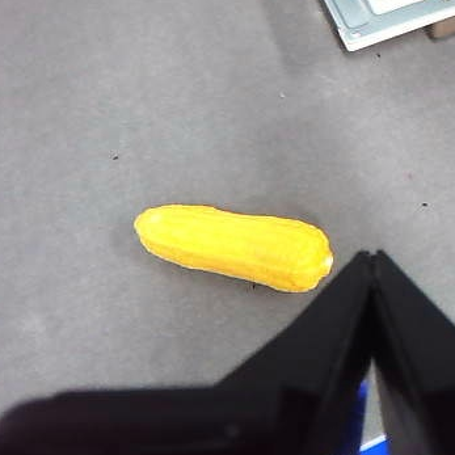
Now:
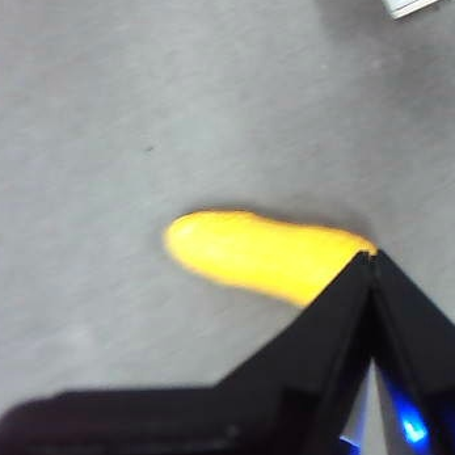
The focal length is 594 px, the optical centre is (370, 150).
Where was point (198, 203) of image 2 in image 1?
[161, 203]
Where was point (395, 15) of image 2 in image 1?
[348, 48]
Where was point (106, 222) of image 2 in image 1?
[67, 222]
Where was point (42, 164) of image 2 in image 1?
[5, 169]
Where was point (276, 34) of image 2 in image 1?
[241, 67]
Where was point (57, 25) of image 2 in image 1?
[33, 50]
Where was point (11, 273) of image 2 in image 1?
out of view
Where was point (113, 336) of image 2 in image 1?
[64, 327]
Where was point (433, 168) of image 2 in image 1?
[376, 178]
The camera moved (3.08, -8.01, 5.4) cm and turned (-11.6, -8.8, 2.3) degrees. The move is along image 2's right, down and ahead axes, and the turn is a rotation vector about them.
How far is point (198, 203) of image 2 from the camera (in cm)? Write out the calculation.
Match in image 1: (161, 203)
Lens distortion: small
With the camera's turn undone = (161, 203) rotated by (11.6, 8.8, -2.3) degrees = (259, 89)
Parallax in y = 89 - 203 = -114 px
Pixels from centre = 89 - 150 = -61 px
Depth = (focal length · move down - pixels from centre · move ahead) / parallax = (594 · (-8.01) - (-61) · 5.4) / (-114) = (-4757.94 - (-329.4)) / (-114) = -4428.54 / (-114) = 38.8 cm
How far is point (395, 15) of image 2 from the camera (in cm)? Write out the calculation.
Match in image 1: (348, 48)
Lens distortion: small
With the camera's turn undone = (348, 48) rotated by (11.6, 8.8, -2.3) degrees = (434, -84)
Parallax in y = -84 - 15 = -99 px
Pixels from centre = -84 - 150 = -234 px
Depth = (focal length · move down - pixels from centre · move ahead) / parallax = (594 · (-8.01) - (-234) · 5.4) / (-99) = (-4757.94 - (-1263.6)) / (-99) = -3494.34 / (-99) = 35.3 cm
